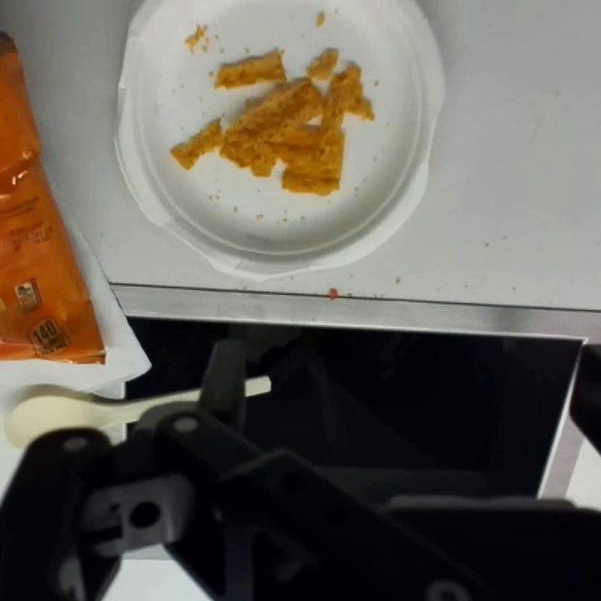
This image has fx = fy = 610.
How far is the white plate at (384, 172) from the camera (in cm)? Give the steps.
Real span ≈ 14.3 cm
Edges: (116, 140), (432, 140)
Span in pixels = 432 − 116 = 316 px
Depth = focal length × real span / span in pixels = 610 × 14.3 / 316 = 27.6 cm
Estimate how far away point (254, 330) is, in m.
0.332
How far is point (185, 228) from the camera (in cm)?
29.2
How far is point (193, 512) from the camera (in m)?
0.116
